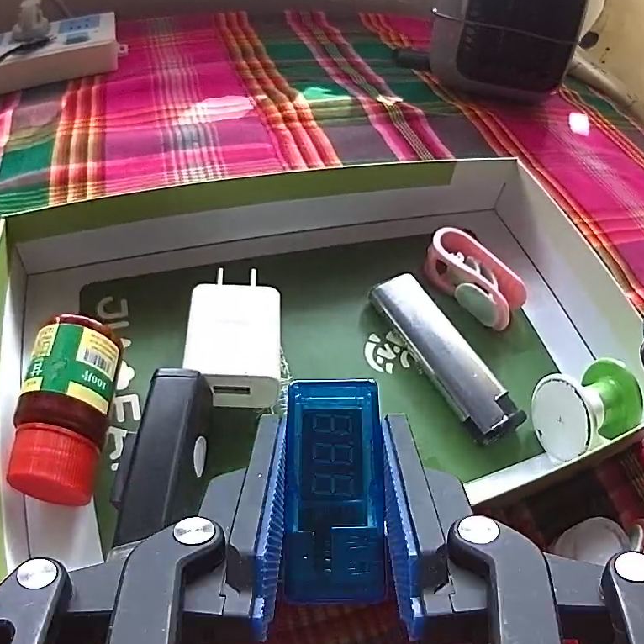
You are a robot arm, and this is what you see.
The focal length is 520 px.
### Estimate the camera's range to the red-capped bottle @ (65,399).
135 millimetres

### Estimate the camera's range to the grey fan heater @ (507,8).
314 millimetres

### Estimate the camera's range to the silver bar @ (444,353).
189 millimetres

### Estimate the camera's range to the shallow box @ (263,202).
214 millimetres

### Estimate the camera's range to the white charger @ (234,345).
168 millimetres

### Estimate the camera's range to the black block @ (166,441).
137 millimetres

